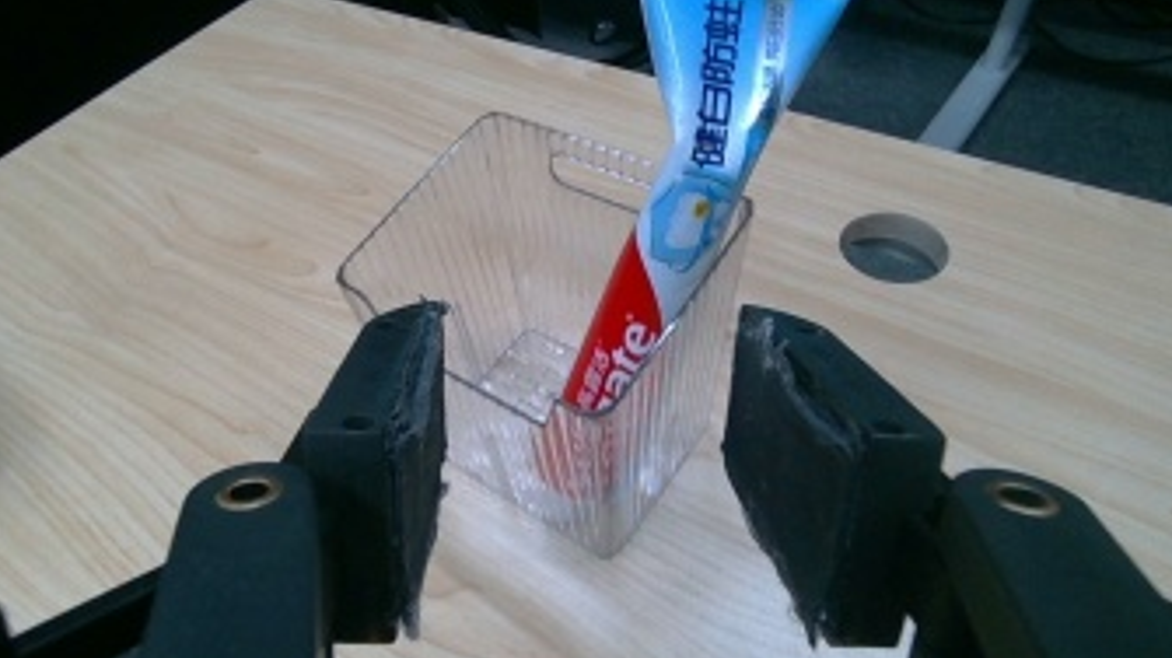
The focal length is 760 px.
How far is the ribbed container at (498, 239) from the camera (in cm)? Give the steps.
Physical size ~ 13.6 cm
Edges: (453, 460), (642, 157)
Apparent size = sqrt((642 - 453)**2 + (460 - 157)**2) = 357 px
Distance from the camera = focal length * physical size / apparent size = 760 * 13.6 / 357 = 29.0 cm
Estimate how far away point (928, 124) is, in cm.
139.4
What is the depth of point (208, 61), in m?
0.579
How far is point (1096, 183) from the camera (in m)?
1.247
